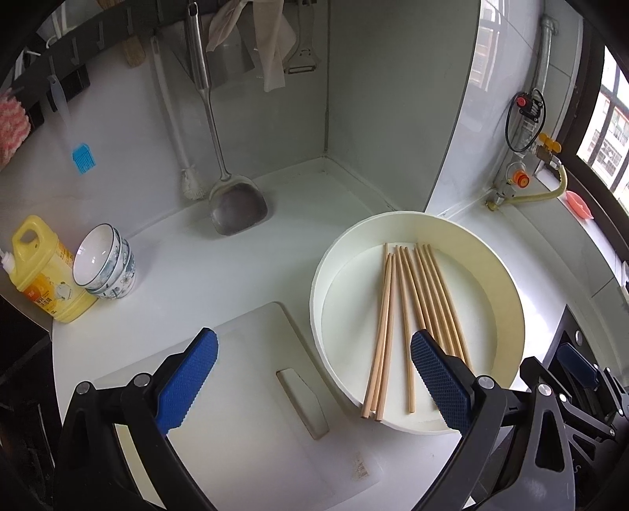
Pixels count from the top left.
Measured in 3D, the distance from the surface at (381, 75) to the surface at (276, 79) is 0.15 m.
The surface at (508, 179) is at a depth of 0.35 m.
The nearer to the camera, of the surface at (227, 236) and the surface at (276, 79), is the surface at (276, 79).
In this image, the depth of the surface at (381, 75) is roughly 0.27 m.
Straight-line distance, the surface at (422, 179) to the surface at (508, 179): 0.25 m.
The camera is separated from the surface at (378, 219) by 0.32 m.
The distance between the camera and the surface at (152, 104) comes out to 0.25 m.
